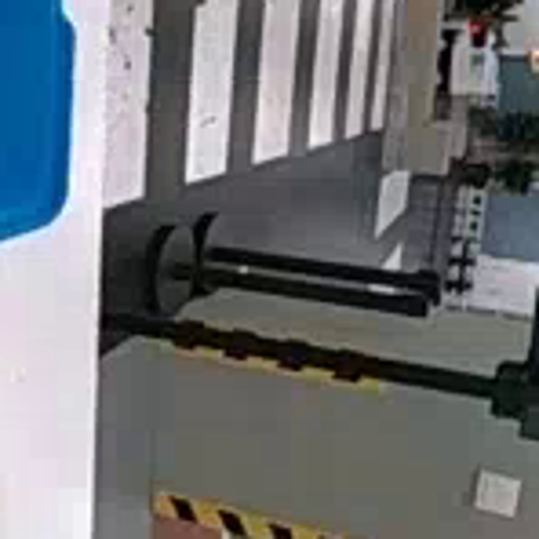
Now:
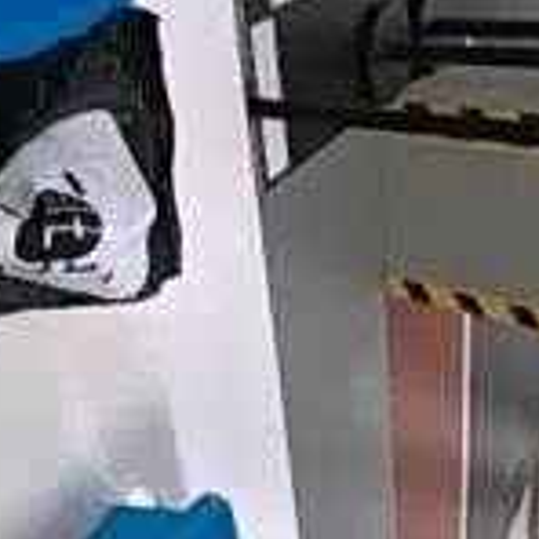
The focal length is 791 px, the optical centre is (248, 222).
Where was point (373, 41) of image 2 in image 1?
[161, 259]
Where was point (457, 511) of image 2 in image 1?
out of view
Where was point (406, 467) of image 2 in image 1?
out of view
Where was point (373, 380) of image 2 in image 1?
out of view
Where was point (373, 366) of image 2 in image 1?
out of view
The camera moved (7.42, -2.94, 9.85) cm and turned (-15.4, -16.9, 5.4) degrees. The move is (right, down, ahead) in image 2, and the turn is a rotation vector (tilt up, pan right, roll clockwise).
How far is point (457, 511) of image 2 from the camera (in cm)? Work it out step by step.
In image 1: out of view, so can't triangulate
Depth by eye ≈ 413.6 cm
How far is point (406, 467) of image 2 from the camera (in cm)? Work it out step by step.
In image 1: out of view, so can't triangulate
Depth by eye ≈ 337.2 cm
